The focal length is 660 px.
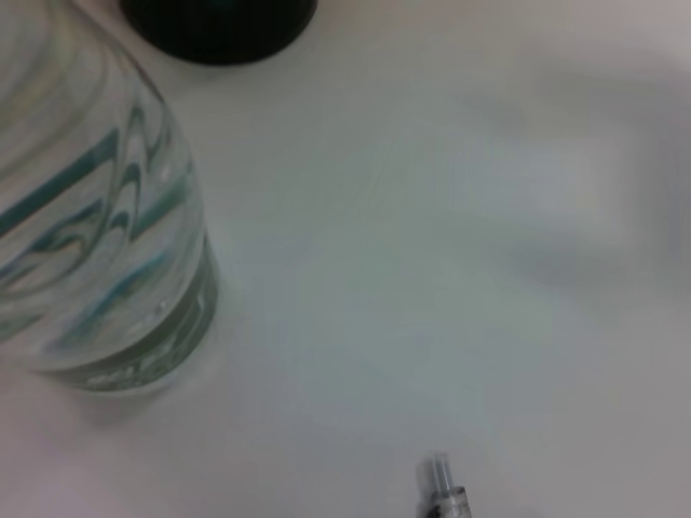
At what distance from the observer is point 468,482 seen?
219 millimetres

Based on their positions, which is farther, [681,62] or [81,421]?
[681,62]

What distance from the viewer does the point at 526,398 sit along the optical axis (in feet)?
0.75

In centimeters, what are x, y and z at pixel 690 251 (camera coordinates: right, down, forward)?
(13.3, -0.4, 25.2)

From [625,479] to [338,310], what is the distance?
113 mm

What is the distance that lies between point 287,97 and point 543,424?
0.15 metres

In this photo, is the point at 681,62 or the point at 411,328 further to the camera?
the point at 681,62

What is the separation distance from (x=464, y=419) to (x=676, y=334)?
0.284ft

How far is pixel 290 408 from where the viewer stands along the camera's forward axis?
22.0 cm

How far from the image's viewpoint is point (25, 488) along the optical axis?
20.5 cm

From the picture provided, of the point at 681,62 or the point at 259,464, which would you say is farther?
the point at 681,62

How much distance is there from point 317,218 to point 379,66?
2.73 inches

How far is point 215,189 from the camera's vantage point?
23.9 centimetres

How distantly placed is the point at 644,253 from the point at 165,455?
186mm

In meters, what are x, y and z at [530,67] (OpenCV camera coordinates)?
(0.078, -0.079, 0.268)

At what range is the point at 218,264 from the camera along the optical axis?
0.755 feet

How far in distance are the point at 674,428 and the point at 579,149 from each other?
0.11 m

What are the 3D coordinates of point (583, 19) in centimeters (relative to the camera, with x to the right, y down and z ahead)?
(10.2, -10.1, 27.8)

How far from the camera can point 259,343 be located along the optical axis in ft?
0.74

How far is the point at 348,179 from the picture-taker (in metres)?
0.24

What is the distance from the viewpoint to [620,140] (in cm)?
26.3
